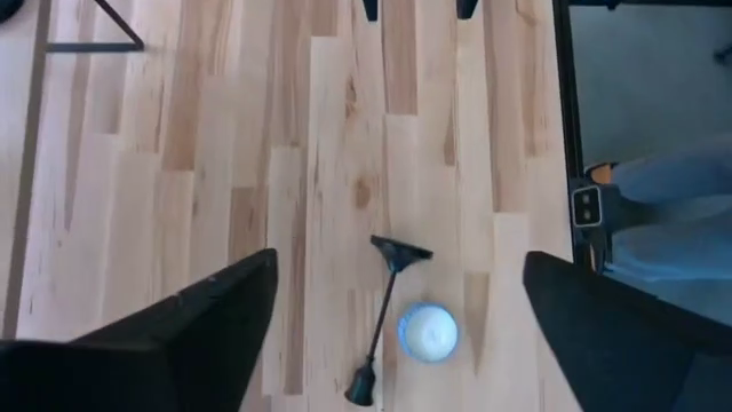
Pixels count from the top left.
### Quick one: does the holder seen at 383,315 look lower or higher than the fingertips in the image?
Lower.

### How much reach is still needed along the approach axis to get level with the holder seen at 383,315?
26.4 centimetres.

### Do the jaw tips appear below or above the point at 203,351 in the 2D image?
Above.

